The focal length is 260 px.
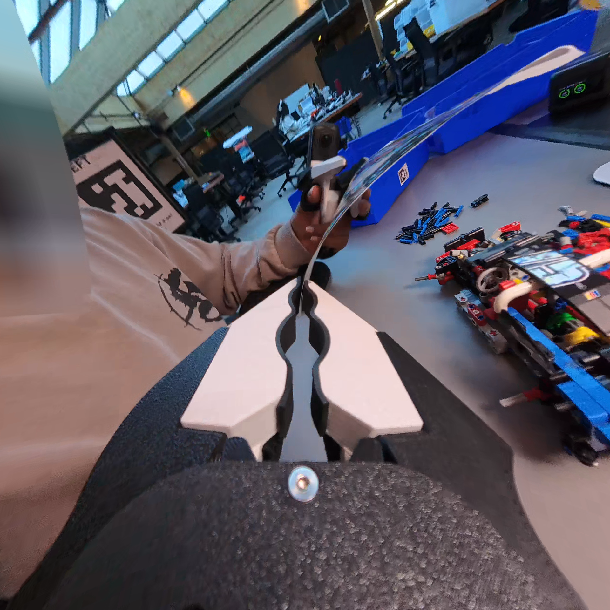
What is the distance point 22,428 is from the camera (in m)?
0.196

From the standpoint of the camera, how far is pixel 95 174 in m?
0.669

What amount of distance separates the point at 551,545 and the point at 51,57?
7233 mm

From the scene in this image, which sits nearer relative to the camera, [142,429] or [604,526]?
[142,429]

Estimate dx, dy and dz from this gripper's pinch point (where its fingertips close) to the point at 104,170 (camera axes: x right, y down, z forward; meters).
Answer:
(-0.534, -0.344, 0.529)

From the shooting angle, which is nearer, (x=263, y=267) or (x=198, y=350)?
(x=198, y=350)

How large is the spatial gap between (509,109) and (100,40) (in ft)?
19.491

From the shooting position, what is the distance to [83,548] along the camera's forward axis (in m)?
0.044

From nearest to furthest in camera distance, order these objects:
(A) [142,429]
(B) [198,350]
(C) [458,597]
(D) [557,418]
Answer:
(C) [458,597] → (A) [142,429] → (B) [198,350] → (D) [557,418]

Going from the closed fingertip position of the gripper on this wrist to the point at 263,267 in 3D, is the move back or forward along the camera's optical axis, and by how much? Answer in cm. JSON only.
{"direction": "forward", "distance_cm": 31.1}

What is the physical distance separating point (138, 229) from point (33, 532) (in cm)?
38.2

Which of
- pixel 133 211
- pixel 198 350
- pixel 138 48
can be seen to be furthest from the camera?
pixel 138 48

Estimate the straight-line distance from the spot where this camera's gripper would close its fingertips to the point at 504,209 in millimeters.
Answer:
342

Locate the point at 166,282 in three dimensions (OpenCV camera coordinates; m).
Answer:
(-0.218, -0.035, 0.402)

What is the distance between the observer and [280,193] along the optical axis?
4.762 m

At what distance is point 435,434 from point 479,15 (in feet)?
12.484

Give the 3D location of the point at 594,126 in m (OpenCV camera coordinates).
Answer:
(0.418, -0.258, 0.369)

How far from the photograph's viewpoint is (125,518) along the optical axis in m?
0.045

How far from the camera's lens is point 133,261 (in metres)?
0.384

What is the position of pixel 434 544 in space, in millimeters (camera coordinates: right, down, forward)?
(21, 40, 42)

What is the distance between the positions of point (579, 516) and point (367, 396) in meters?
0.168

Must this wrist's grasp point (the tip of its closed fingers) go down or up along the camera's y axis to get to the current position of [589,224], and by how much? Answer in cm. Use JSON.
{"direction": "up", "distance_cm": 6.4}

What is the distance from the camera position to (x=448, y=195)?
0.439 metres

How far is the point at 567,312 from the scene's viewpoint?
174mm

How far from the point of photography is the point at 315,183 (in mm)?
329

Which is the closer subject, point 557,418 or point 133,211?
point 557,418

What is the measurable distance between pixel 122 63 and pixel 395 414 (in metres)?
6.120
